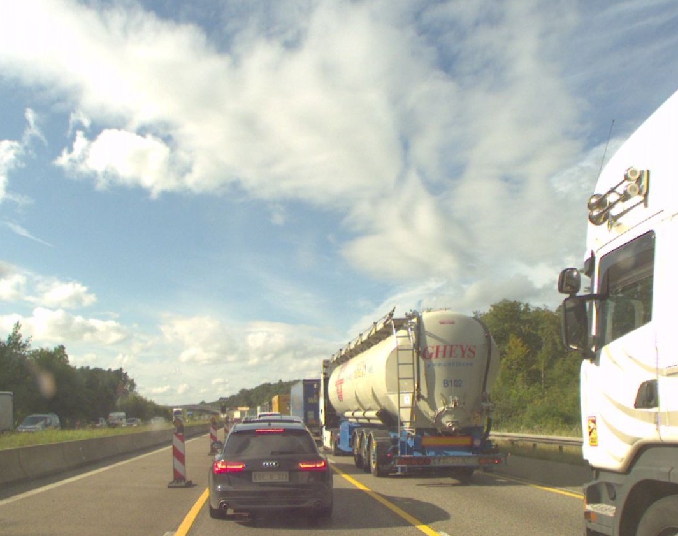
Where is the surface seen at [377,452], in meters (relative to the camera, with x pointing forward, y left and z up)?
(14.36, -0.89, -4.28)

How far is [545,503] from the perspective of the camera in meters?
10.2

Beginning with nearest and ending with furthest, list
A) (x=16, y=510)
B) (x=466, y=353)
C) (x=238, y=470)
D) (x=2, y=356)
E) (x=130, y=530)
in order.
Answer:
(x=130, y=530) < (x=238, y=470) < (x=16, y=510) < (x=466, y=353) < (x=2, y=356)

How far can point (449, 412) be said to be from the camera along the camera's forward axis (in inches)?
509

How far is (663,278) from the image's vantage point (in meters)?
4.58

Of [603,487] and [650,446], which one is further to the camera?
[603,487]

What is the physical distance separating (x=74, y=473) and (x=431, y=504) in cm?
1054

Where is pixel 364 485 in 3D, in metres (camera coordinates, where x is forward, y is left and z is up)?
(13.06, -0.56, -4.65)

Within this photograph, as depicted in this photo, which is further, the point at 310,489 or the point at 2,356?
the point at 2,356

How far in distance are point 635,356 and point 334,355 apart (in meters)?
19.0

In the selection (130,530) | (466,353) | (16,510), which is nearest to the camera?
(130,530)

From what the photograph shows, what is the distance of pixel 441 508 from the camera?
31.9 ft

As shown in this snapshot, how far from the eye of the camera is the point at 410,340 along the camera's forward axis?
13.4 metres

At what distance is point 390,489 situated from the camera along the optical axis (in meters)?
12.3

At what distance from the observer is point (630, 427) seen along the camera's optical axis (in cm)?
469

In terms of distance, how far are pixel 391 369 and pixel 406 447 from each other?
1689mm

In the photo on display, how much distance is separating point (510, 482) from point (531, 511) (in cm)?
459

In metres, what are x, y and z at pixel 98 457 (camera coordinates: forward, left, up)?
(20.73, 8.77, -6.64)

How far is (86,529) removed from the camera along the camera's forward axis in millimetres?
7520

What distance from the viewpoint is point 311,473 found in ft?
26.9

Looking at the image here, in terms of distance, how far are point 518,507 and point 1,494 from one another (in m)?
9.86

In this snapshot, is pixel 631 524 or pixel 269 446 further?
pixel 269 446

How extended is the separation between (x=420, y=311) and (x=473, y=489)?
4.28 meters
